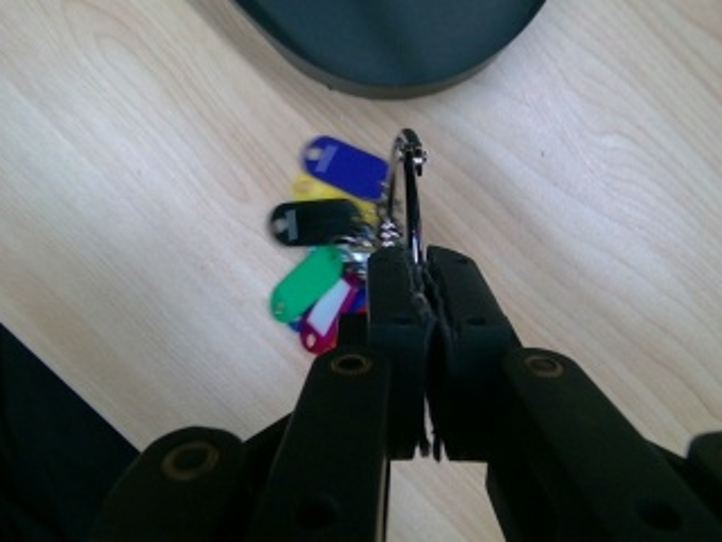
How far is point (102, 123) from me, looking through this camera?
24.4 cm
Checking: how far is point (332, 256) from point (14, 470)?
21.7 cm
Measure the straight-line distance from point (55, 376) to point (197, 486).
25.9 cm
